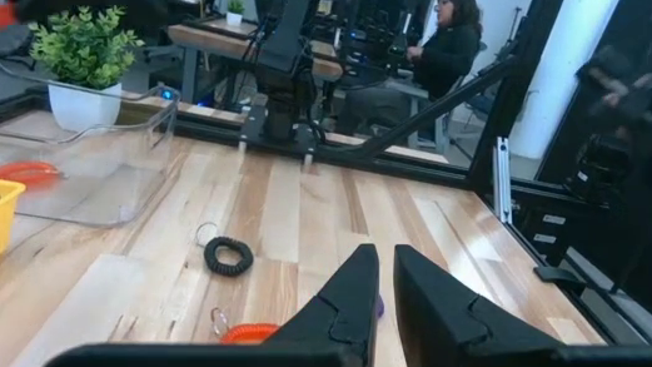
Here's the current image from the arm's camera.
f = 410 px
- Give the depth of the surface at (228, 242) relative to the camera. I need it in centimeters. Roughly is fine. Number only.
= 41
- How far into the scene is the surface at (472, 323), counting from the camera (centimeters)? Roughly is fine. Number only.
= 6
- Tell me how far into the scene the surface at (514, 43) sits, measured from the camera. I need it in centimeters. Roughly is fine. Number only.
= 63
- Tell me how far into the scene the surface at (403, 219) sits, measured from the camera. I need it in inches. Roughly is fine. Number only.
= 22
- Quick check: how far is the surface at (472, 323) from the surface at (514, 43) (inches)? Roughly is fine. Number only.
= 27
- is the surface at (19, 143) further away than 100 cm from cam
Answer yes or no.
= No
